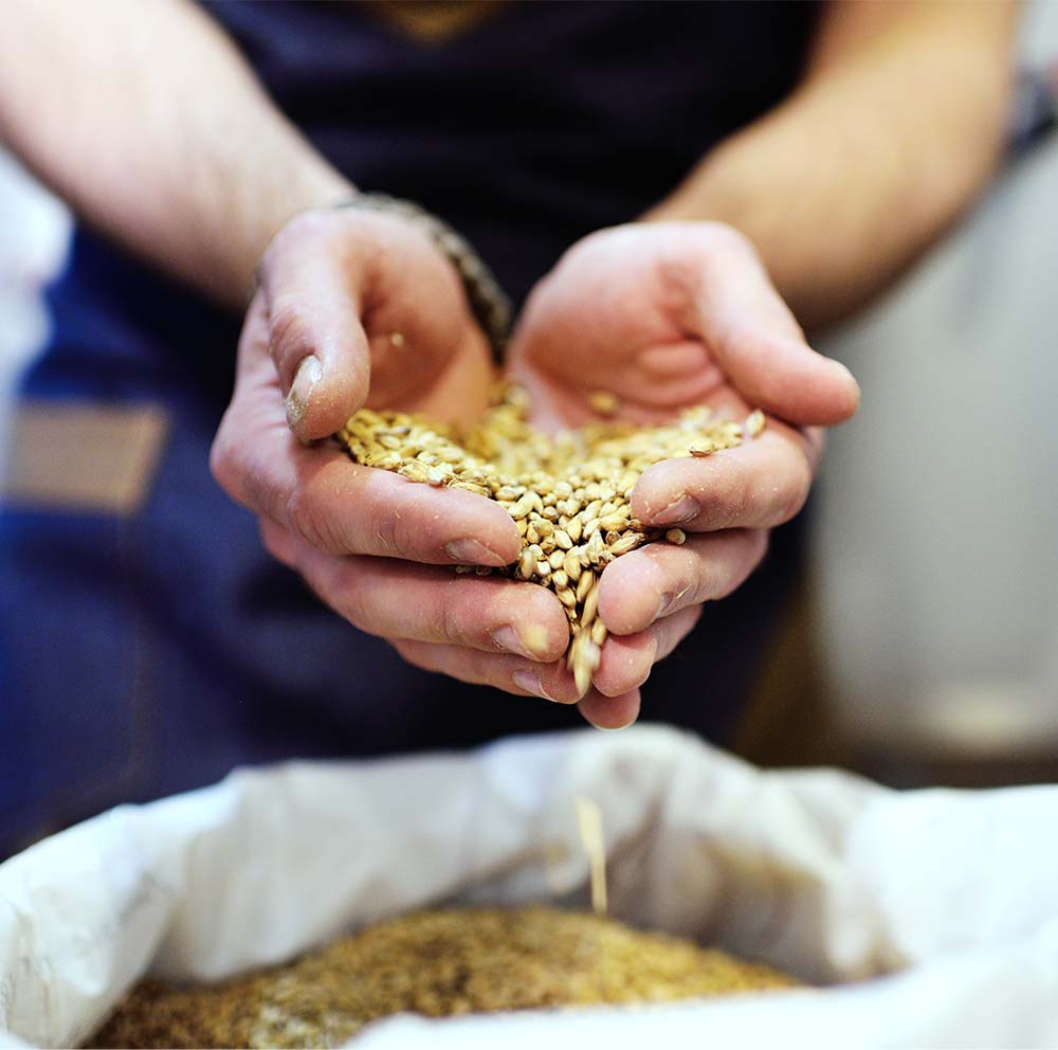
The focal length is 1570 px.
Width-wise, the pile of grain at (x=550, y=488) comes in at 80 mm.
